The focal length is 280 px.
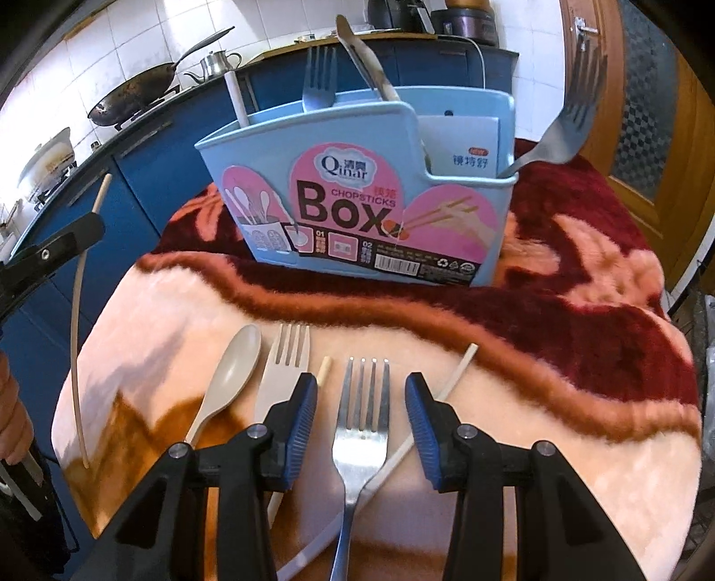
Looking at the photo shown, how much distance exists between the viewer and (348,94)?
0.441ft

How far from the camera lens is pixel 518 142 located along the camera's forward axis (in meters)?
0.29

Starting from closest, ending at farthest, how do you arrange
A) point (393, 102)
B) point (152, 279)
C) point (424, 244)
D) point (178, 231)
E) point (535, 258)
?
point (393, 102) < point (424, 244) < point (535, 258) < point (152, 279) < point (178, 231)

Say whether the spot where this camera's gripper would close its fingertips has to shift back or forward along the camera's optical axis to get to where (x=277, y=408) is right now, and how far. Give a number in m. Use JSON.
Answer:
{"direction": "back", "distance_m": 0.037}

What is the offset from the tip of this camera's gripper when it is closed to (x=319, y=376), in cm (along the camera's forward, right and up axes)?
(0.6, -2.1, 0.3)

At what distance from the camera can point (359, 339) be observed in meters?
0.15

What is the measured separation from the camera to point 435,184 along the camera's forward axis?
4.41 inches

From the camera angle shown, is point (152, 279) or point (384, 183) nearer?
point (384, 183)

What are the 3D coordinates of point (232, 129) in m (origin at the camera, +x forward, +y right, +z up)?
(0.158, -0.095, 0.137)

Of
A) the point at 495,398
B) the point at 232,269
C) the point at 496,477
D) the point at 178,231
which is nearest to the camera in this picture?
the point at 496,477

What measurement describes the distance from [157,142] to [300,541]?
757 millimetres

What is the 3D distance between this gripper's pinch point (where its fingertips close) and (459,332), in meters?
0.06

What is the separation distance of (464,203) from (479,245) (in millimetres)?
28

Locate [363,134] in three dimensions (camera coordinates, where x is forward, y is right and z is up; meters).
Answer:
(0.100, 0.002, 0.075)

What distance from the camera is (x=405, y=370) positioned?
5.17 inches

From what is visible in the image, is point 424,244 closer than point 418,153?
No

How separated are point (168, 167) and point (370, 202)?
0.66 meters

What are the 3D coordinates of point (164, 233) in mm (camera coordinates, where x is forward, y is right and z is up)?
(298, -268, 107)

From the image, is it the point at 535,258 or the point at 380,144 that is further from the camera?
the point at 535,258

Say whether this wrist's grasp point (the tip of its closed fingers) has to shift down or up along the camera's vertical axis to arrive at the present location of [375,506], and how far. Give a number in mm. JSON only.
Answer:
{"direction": "down", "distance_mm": 47}

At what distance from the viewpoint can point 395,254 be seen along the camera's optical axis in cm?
15.3

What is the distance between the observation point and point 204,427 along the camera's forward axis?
127mm

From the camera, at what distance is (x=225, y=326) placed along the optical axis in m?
0.17

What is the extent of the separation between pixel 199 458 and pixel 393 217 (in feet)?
0.44

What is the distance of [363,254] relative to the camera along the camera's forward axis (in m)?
0.16

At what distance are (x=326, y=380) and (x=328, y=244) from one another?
80 millimetres

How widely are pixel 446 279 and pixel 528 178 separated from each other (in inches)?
7.41
